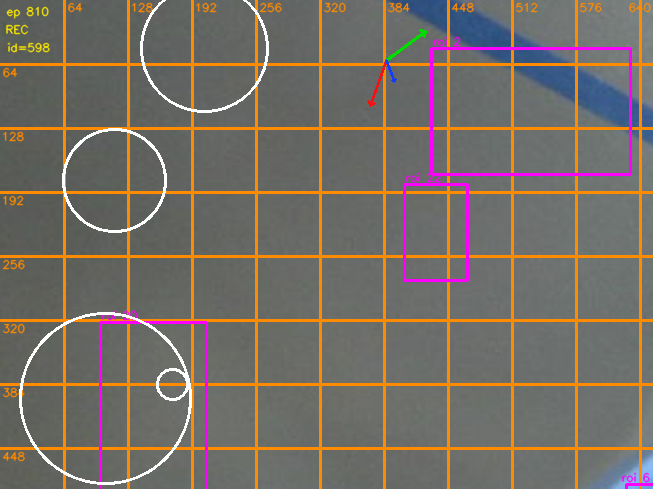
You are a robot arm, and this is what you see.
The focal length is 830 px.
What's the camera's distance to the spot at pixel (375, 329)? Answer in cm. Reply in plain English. 23.9 cm from the camera.
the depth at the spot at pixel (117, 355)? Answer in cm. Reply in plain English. Around 23.1 cm.
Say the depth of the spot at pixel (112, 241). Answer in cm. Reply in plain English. Roughly 23.0 cm.
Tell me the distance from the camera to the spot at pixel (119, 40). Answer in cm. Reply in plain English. Roughly 23.0 cm from the viewpoint.
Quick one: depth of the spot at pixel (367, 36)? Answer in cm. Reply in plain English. 23.7 cm.
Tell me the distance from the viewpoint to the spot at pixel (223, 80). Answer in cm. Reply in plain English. Roughly 23.3 cm from the viewpoint.
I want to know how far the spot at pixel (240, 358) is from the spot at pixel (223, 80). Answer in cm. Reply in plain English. I get 7.6 cm.
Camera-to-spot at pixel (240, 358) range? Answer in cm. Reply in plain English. 23.5 cm, roughly.
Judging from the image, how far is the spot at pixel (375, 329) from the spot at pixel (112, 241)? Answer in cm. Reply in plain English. The distance is about 7.6 cm.
